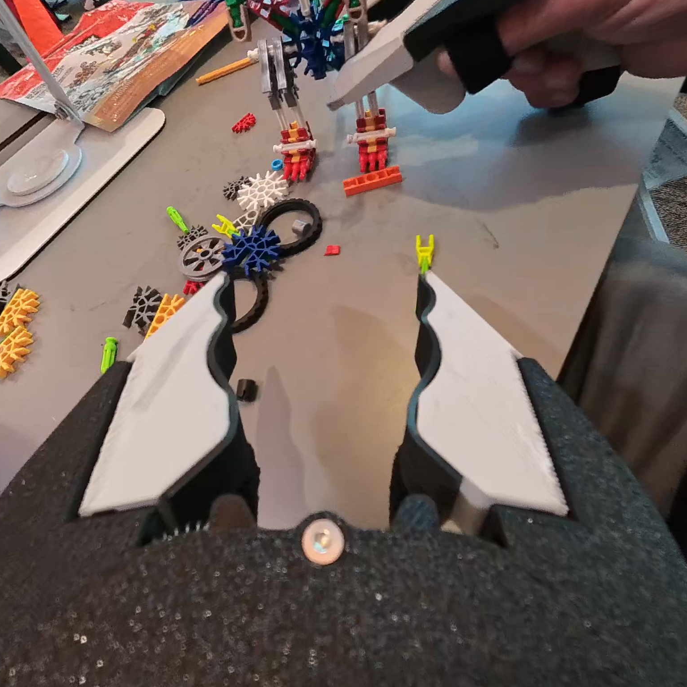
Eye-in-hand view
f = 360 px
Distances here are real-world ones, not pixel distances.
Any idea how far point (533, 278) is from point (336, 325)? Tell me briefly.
Around 4.0 inches, point to point.
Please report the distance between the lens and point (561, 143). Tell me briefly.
Roughly 8.4 inches from the viewpoint.
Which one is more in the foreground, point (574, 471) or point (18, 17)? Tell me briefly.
It's point (574, 471).
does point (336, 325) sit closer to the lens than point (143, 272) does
Yes
